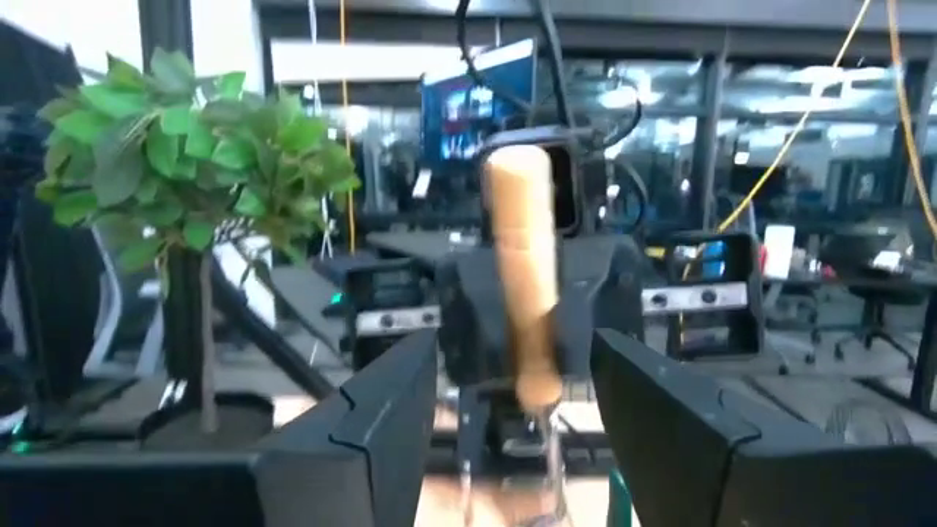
Along where the gripper points, the separation between its tips and the wooden handle at (519, 176) is 4 centimetres.
Relative to where the jaws point in the wrist view, the wooden handle at (519, 176) is 3 centimetres up.
